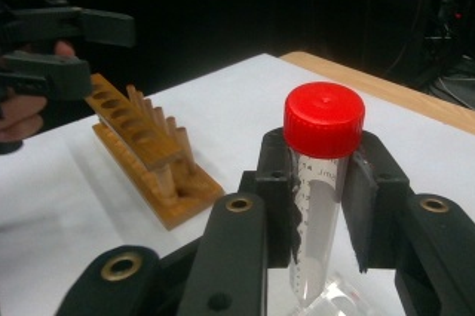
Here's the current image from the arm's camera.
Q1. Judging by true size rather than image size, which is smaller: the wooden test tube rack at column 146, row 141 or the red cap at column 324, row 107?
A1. red cap

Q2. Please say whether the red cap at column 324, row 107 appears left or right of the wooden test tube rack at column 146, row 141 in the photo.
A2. right

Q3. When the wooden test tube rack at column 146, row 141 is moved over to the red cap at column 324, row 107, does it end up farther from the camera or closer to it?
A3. closer

